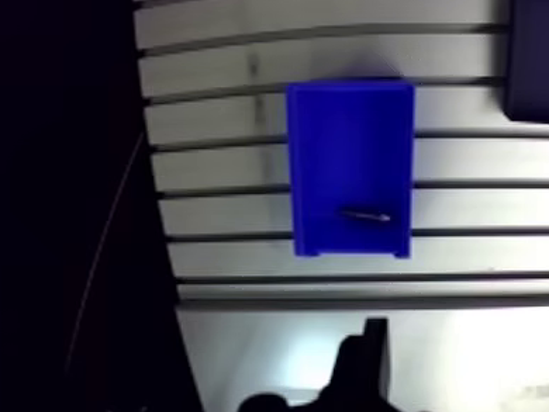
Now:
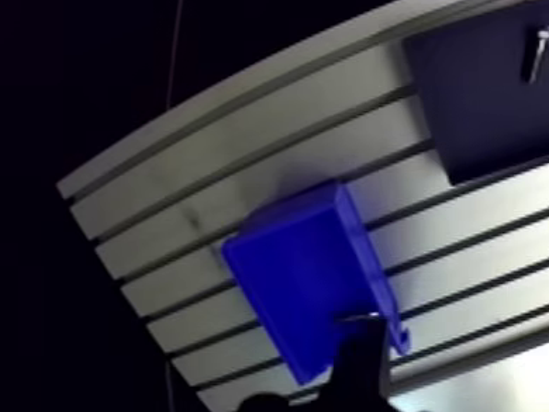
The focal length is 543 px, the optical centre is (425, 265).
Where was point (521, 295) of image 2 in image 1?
[520, 253]
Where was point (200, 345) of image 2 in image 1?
[196, 195]
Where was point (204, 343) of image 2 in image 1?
[201, 195]
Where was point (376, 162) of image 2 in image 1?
[445, 80]
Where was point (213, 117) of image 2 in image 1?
out of view
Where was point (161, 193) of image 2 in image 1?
[235, 30]
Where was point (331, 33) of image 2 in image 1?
out of view
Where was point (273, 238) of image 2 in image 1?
[323, 111]
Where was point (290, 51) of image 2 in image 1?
out of view
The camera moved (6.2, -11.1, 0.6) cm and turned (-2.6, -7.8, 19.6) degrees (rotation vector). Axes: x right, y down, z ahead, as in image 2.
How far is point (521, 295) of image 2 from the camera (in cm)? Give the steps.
In image 1: (520, 253)
Lens distortion: small
With the camera's turn undone = (520, 253) rotated by (2.6, 7.8, -19.6) degrees = (583, 183)
Parallax in y = 183 − 295 = -112 px
Pixels from centre = 183 − 265 = -82 px
Depth = (focal length × move down − pixels from centre × move ahead) ÷ parallax = (543 × (-11.1) − (-82) × 0.6) ÷ (-112) = (-6027.3 − (-49.2)) ÷ (-112) = -5978.1 ÷ (-112) = 53.4 cm
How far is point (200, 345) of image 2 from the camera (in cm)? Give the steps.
In image 1: (196, 195)
Lens distortion: too large to triangulate
Depth ≈ 54.4 cm
